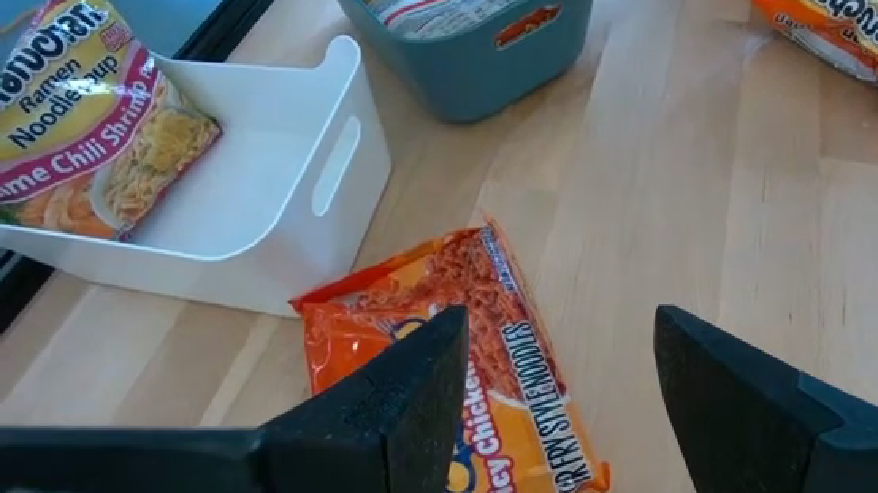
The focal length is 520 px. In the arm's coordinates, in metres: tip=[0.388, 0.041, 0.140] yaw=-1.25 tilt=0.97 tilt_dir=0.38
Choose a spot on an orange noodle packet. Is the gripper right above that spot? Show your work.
Orange noodle packet: pixel (511, 414)
Where the gripper would land: (562, 450)
Offset right in the picture ≈ -0.021 m
Offset up in the picture ≈ 0.013 m
Picture right, in the arm's axes = (cos(yaw), sin(yaw)) = (cos(-1.25), sin(-1.25)) = (0.315, -0.949)
Picture up, in the arm's axes = (-sin(yaw), cos(yaw)) = (0.949, 0.315)
Move = offset right × picture right + offset up × picture up = -0.021 × (0.315, -0.949) + 0.013 × (0.949, 0.315) = (0.006, 0.024) m
Goal = tip + move = (0.388, 0.041) + (0.006, 0.024) = (0.394, 0.065) m
Distance to move = √(0.006² + 0.024²) = 0.025 m
Lined up (within 0.02 m)? 0.025 ≥ 0.02, so no
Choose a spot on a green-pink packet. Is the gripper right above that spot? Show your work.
Green-pink packet: pixel (95, 119)
Where the gripper would land: (562, 450)
Offset right in the picture ≈ -0.243 m
Offset up in the picture ≈ 0.162 m
Picture right, in the arm's axes = (cos(yaw), sin(yaw)) = (cos(-1.25), sin(-1.25)) = (0.315, -0.949)
Picture up, in the arm's axes = (-sin(yaw), cos(yaw)) = (0.949, 0.315)
Move = offset right × picture right + offset up × picture up = -0.243 × (0.315, -0.949) + 0.162 × (0.949, 0.315) = (0.077, 0.282) m
Goal = tip + move = (0.388, 0.041) + (0.077, 0.282) = (0.465, 0.323) m
Distance to move = √(0.077² + 0.282²) = 0.292 m
Lined up (within 0.02 m)? 0.292 ≥ 0.02, so no
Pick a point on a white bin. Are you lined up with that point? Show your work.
White bin: pixel (238, 183)
Where the gripper would land: (562, 450)
Offset right in the picture ≈ -0.201 m
Offset up in the picture ≈ 0.172 m
Picture right, in the arm's axes = (cos(yaw), sin(yaw)) = (cos(-1.25), sin(-1.25)) = (0.315, -0.949)
Picture up, in the arm's axes = (-sin(yaw), cos(yaw)) = (0.949, 0.315)
Move = offset right × picture right + offset up × picture up = -0.201 × (0.315, -0.949) + 0.172 × (0.949, 0.315) = (0.100, 0.245) m
Goal = tip + move = (0.388, 0.041) + (0.100, 0.245) = (0.488, 0.286) m
Distance to move = √(0.100² + 0.245²) = 0.265 m
Lined up (within 0.02 m)? 0.265 ≥ 0.02, so no
